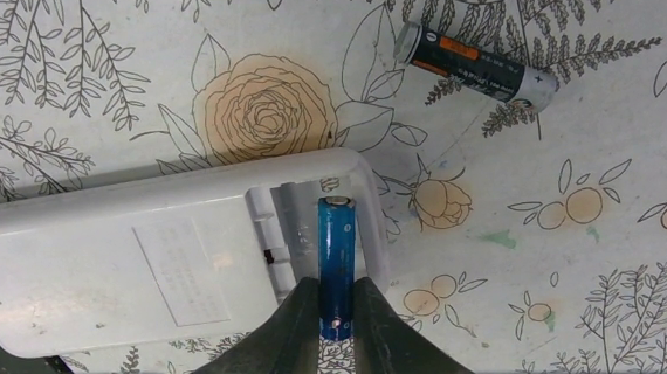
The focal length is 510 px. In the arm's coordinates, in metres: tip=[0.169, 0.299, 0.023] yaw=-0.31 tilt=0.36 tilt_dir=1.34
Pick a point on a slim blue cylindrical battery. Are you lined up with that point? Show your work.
Slim blue cylindrical battery: at (335, 207)
Where the gripper would land: (335, 286)
Gap right in the picture ≈ 0.001 m
Gap up in the picture ≈ 0.028 m
Picture right, in the arm's axes = (cos(yaw), sin(yaw)) = (cos(-0.31), sin(-0.31)) = (0.952, -0.305)
Picture up, in the arm's axes = (-sin(yaw), cos(yaw)) = (0.305, 0.952)
Move = gap right * picture right + gap up * picture up = 0.001 * (0.952, -0.305) + 0.028 * (0.305, 0.952) = (0.009, 0.026) m
Target = tip + move = (0.169, 0.299) + (0.009, 0.026) = (0.178, 0.325) m
Distance to move = sqrt(0.009^2 + 0.026^2) = 0.028 m
Lined up (within 0.02 m)? 0.028 >= 0.02, so no
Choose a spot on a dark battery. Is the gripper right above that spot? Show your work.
Dark battery: at (489, 73)
Where the gripper would land: (335, 286)
Gap right in the picture ≈ 0.039 m
Gap up in the picture ≈ 0.060 m
Picture right, in the arm's axes = (cos(yaw), sin(yaw)) = (cos(-0.31), sin(-0.31)) = (0.952, -0.305)
Picture up, in the arm's axes = (-sin(yaw), cos(yaw)) = (0.305, 0.952)
Move = gap right * picture right + gap up * picture up = 0.039 * (0.952, -0.305) + 0.060 * (0.305, 0.952) = (0.055, 0.045) m
Target = tip + move = (0.169, 0.299) + (0.055, 0.045) = (0.224, 0.344) m
Distance to move = sqrt(0.055^2 + 0.045^2) = 0.071 m
Lined up (within 0.02 m)? 0.071 >= 0.02, so no
